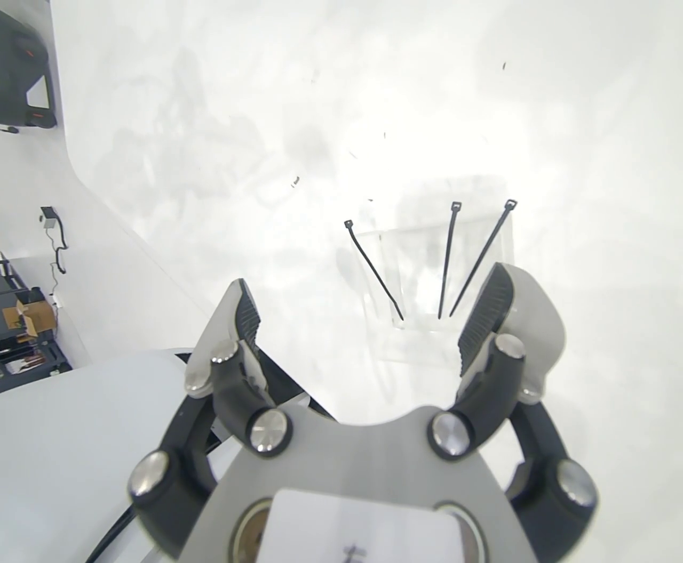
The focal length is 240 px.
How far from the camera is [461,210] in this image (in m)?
0.164

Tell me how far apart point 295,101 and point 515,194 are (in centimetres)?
18.7

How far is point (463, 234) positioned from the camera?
16.6 centimetres

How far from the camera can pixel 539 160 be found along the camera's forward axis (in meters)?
0.140

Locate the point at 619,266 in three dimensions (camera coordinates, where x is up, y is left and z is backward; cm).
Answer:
(-0.2, -14.5, -13.5)

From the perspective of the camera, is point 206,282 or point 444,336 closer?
point 444,336

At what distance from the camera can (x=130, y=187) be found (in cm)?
33.9

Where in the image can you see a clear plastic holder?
(421, 346)

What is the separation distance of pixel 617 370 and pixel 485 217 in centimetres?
12.0

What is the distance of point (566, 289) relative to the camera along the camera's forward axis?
0.147m

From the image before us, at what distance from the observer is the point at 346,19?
170mm

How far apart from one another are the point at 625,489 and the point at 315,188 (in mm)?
310

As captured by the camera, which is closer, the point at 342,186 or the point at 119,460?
the point at 342,186

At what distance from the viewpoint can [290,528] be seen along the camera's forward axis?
45 mm

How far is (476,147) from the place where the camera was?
0.152 metres

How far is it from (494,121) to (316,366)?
0.261m

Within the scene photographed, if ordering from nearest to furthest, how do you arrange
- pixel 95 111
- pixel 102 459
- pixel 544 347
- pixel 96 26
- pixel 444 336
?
pixel 544 347
pixel 444 336
pixel 102 459
pixel 96 26
pixel 95 111

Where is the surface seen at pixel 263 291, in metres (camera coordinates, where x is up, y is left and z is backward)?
(-0.032, 0.112, -0.268)
